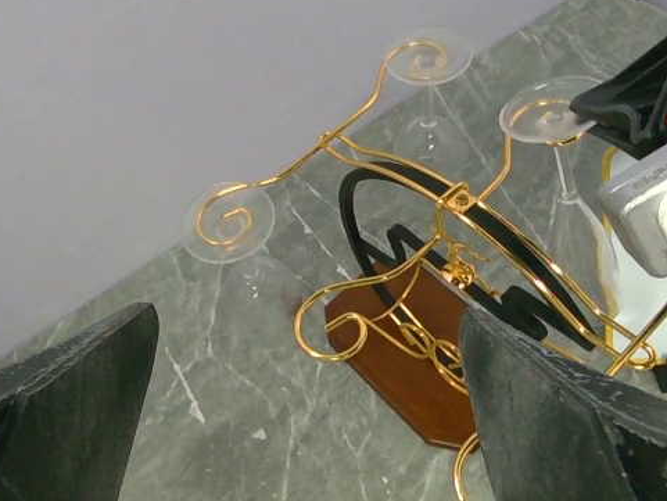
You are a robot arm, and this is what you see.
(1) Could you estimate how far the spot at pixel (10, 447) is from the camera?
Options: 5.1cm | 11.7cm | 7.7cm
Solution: 7.7cm
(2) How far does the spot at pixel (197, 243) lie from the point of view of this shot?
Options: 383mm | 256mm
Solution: 383mm
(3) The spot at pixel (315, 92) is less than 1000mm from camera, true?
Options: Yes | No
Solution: Yes
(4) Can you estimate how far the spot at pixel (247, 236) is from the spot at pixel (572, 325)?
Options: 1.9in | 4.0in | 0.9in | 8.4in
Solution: 8.4in
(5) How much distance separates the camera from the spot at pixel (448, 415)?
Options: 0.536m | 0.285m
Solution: 0.536m
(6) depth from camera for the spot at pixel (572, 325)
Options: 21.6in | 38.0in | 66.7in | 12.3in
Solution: 12.3in
